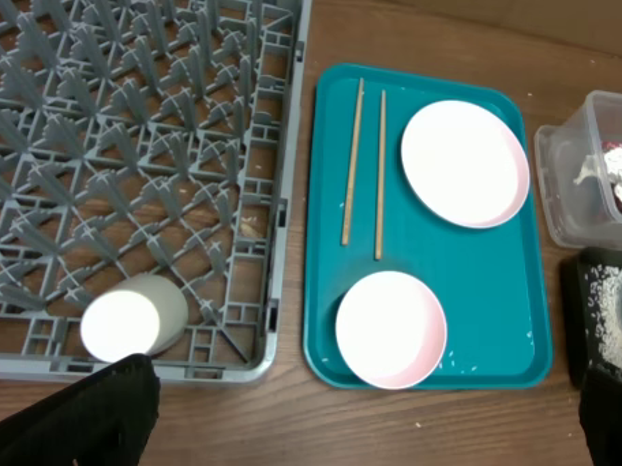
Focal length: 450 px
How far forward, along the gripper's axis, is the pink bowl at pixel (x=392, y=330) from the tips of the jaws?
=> 30.8 cm
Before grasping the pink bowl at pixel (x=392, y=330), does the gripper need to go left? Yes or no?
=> no
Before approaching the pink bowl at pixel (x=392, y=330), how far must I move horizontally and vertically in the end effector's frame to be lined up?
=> right 2.3 cm, down 24.5 cm
